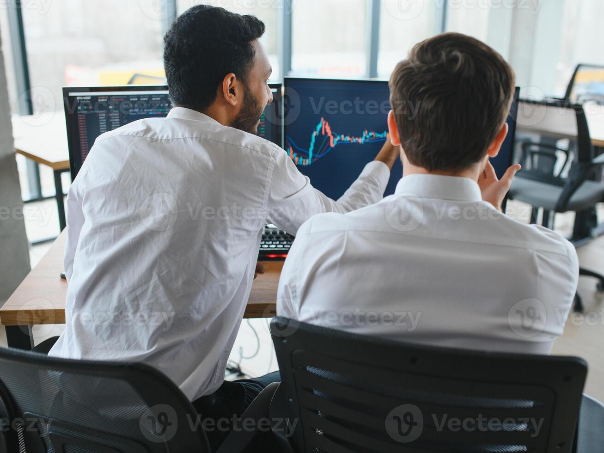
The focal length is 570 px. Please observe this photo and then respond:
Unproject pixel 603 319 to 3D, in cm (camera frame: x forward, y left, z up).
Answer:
(286, -152, -47)

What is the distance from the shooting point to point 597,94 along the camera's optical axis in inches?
200

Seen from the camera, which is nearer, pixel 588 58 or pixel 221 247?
pixel 221 247

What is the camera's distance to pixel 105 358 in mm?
1167

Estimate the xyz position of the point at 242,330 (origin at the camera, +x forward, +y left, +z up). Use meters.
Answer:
(2.74, 0.28, -0.50)

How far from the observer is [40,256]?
3.53 m

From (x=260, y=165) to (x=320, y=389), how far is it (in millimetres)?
525

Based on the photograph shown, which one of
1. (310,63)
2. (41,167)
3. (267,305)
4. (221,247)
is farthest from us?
(310,63)

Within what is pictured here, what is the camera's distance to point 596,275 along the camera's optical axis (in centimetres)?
316

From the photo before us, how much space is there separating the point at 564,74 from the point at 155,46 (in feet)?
16.7

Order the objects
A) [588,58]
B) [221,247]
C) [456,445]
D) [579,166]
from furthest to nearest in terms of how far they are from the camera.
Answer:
1. [588,58]
2. [579,166]
3. [221,247]
4. [456,445]

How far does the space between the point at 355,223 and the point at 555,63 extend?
21.9 feet

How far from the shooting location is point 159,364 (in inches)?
46.6

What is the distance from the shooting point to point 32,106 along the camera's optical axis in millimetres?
4305

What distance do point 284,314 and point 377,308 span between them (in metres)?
0.21

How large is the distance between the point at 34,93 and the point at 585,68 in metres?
4.42

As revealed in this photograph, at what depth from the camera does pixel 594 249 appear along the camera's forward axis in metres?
3.70

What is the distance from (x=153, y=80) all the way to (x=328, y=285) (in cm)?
256

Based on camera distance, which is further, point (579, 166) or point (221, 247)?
point (579, 166)

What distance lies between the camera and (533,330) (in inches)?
35.8

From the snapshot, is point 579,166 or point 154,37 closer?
point 579,166

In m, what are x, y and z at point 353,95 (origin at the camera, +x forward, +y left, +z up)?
(1.76, -0.16, 0.40)

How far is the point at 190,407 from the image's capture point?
0.90 m
